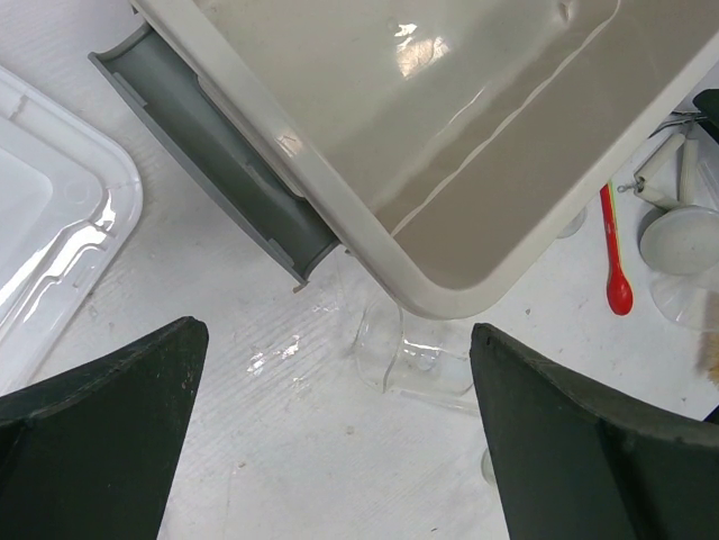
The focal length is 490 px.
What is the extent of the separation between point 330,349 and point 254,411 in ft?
0.211

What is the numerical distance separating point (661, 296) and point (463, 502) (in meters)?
0.249

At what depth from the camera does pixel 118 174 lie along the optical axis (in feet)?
0.882

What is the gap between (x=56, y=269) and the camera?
264mm

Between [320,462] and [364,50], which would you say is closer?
[364,50]

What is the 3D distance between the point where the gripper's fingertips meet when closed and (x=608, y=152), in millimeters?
148

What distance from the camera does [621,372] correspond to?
0.430m

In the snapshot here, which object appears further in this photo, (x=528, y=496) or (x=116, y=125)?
(x=116, y=125)

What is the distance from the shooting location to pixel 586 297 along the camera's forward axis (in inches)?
15.96

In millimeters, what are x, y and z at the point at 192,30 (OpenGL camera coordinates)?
(-50, 72, -145)

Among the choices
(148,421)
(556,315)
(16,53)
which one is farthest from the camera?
(556,315)

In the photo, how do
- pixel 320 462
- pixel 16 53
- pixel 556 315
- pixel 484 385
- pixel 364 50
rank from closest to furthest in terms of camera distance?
pixel 484 385 < pixel 16 53 < pixel 364 50 < pixel 320 462 < pixel 556 315

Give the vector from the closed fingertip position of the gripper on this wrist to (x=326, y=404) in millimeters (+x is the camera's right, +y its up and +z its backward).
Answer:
(-16, -74, -186)

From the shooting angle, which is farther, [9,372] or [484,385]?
[9,372]

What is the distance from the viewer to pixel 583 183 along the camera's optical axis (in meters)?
0.208

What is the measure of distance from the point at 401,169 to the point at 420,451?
0.209 meters

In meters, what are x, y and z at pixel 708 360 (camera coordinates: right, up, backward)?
(0.331, -0.086, -0.459)

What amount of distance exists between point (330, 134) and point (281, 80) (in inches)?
1.72

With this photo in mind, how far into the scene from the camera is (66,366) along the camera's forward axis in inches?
10.82

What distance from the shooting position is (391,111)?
12.72 inches

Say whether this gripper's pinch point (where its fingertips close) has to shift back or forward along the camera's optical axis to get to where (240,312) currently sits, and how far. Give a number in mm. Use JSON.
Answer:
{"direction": "forward", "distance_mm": 157}

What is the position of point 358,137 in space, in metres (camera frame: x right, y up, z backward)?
(0.000, 0.086, -0.317)

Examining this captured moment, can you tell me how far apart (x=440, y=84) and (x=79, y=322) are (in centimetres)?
27.3

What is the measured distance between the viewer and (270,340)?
0.315m

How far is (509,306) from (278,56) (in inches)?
9.59

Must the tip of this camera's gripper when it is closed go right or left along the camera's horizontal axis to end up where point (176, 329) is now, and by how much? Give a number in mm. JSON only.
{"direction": "left", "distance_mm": 41}

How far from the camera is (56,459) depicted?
0.246 ft
